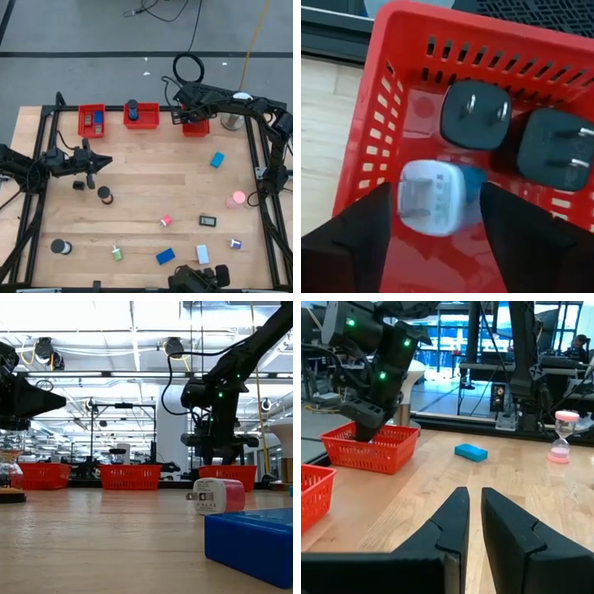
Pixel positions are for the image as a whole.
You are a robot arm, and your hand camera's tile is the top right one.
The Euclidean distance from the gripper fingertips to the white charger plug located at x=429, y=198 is 0.5 centimetres.
